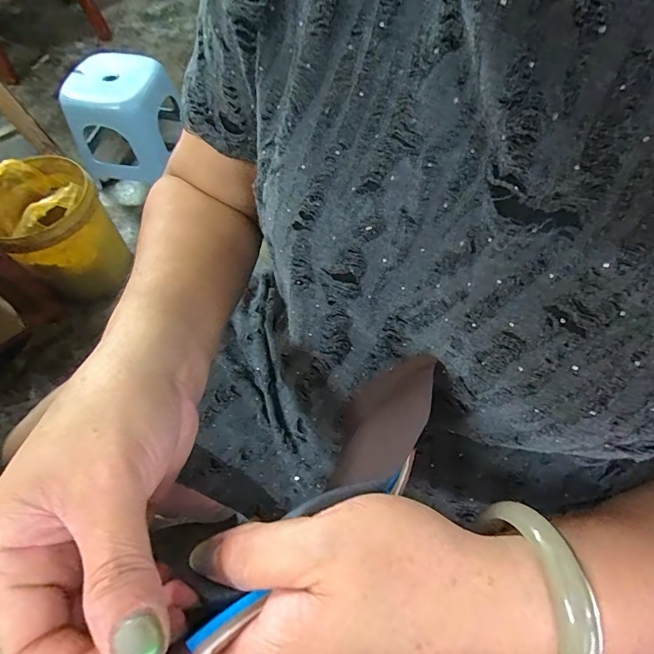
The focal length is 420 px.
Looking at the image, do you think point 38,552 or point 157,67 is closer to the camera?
point 38,552

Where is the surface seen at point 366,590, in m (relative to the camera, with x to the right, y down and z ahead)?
(0.013, 0.084, 0.135)

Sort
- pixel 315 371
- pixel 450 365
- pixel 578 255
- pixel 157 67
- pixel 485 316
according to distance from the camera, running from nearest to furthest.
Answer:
pixel 578 255 → pixel 485 316 → pixel 450 365 → pixel 315 371 → pixel 157 67

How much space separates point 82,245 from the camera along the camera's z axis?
106.1 centimetres

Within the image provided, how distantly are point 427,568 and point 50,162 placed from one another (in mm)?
1303

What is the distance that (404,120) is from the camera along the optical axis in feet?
0.599

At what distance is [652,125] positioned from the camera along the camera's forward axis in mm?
132

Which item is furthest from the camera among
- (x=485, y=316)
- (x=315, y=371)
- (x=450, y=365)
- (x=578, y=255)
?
(x=315, y=371)

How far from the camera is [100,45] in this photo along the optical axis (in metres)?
1.783

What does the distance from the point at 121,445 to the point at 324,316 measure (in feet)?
0.444

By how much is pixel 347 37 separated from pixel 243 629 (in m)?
0.236

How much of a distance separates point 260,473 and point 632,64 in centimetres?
43.4

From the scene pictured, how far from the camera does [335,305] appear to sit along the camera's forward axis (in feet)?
0.807

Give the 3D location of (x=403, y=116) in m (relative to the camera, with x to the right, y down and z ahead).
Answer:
(0.033, -0.091, 0.182)

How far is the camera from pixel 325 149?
0.202 metres

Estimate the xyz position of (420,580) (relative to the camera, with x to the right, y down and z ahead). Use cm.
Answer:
(3.1, 8.3, 13.9)

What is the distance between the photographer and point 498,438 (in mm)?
216

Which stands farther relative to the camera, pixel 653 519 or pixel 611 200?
pixel 653 519

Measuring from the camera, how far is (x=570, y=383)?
0.166 meters

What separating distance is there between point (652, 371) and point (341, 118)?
16.2 centimetres

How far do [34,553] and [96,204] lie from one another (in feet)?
3.570

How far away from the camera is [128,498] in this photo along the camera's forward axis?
0.484ft

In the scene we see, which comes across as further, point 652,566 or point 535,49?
point 652,566
